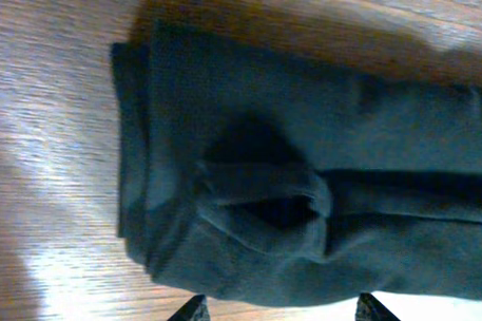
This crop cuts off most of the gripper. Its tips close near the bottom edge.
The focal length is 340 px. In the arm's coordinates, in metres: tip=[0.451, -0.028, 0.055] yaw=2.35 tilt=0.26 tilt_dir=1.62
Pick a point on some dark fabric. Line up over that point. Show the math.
Dark fabric: pixel (328, 183)
Going straight down, the gripper lands at: (269, 252)
Error right in the image ≈ 0.023 m
Error up in the image ≈ 0.014 m
Image right, in the arm's axes = (cos(yaw), sin(yaw)) = (cos(2.35), sin(2.35)) = (-0.703, 0.711)
Image up, in the arm's axes = (-sin(yaw), cos(yaw)) = (-0.711, -0.703)
Move = error right * image right + error up * image up = 0.023 * (-0.703, 0.711) + 0.014 * (-0.711, -0.703) = (-0.026, 0.007) m
Target = tip + move = (0.451, -0.028) + (-0.026, 0.007) = (0.425, -0.021) m
Distance to move = sqrt((-0.026)^2 + 0.007^2) = 0.027 m
Lined up before the move (within 0.02 m)? 0.027 >= 0.02, so no
